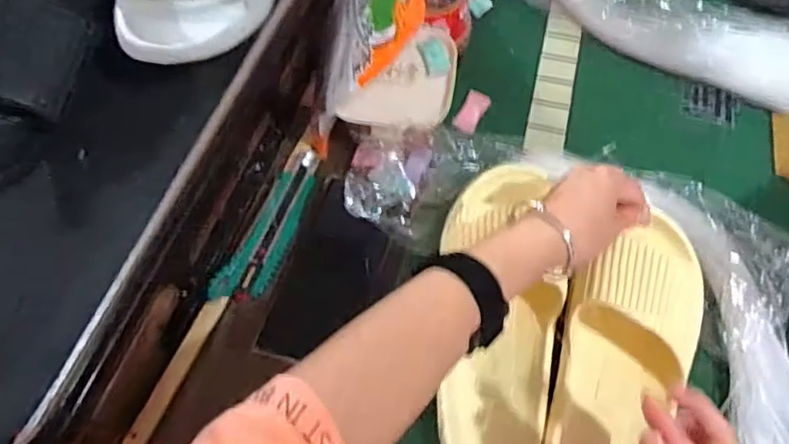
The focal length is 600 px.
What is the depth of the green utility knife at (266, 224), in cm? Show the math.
Opposite edges: (309, 148), (210, 301)
Real size across the line of sight ~ 16.4 cm
Apparent size = sqrt((309 - 210)**2 + (301 - 148)**2) = 182 px
Depth = focal length * real size / apparent size = 600 * 16.4 / 182 = 54.1 cm
